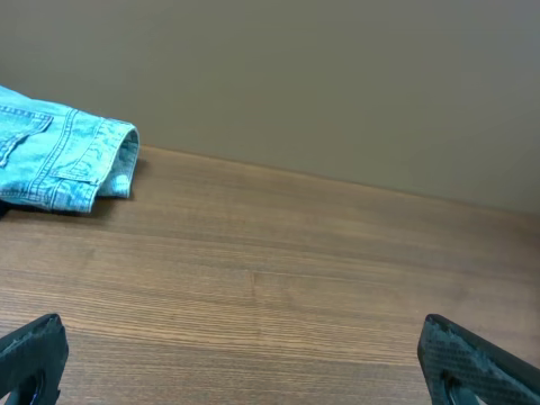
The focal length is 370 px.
(1) Work out how far point <210, 28> is from the camera's viewpoint.
Solution: 50.4 cm.
(2) Distance of point <75, 61> from the lens?
Solution: 50.6 cm.
(3) Is it point <78, 35> or point <530, 105> that's farther from the camera?
Solution: Point <530, 105>.
(4) If I'm looking through this camera, how far away is point <470, 387>?
Solution: 7.8 cm.
(5) Tell me how far into the scene point <170, 93> sits, measured from the camera.
Solution: 54.9 cm.
(6) What is the distance between point <470, 387> and point <345, 61>, measured point to point?
Solution: 54.0 cm.
(7) How far off is point <345, 61> from whoever took this picture?
Solution: 55.2 cm.
(8) Not the pixel distance, the real one: how far is point <170, 93> from point <78, 35>?
Solution: 14.6 cm.
